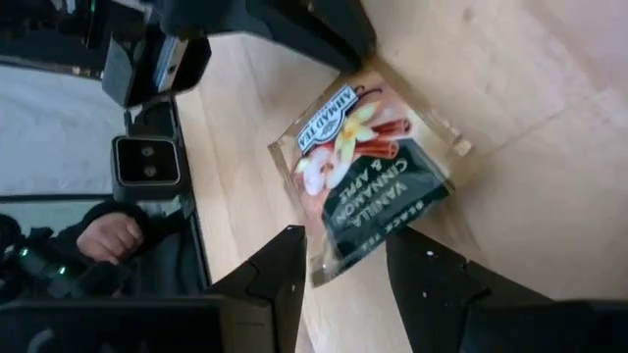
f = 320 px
tell me up or down in the wrist image to point at the brand label @ (324, 126)
up
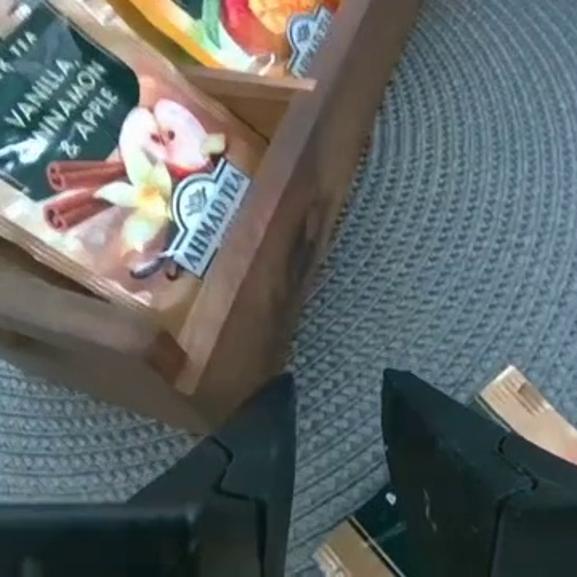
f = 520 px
tell me up or down in the wrist image to point at the beige tea packet @ (79, 151)
up
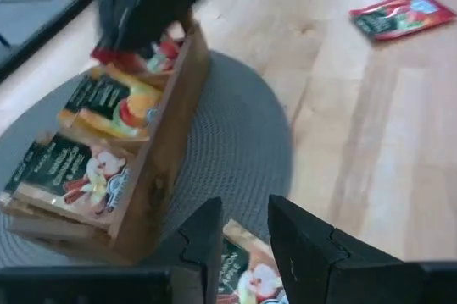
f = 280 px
tell me up or down in the wrist image to point at the red packet @ (394, 18)
up
